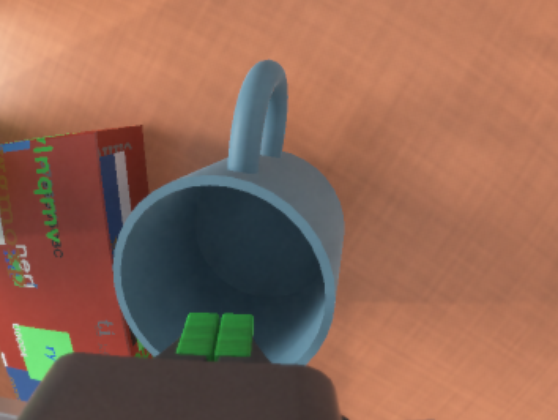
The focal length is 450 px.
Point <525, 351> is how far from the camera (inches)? Roughly 7.9 in from the viewpoint.
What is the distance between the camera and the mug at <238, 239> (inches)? Its depth is about 8.2 in.
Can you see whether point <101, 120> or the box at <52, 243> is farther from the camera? Point <101, 120>, it's more distant.
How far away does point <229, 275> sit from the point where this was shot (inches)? Looks like 8.5 in.
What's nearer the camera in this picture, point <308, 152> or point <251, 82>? Point <251, 82> is the nearer one.
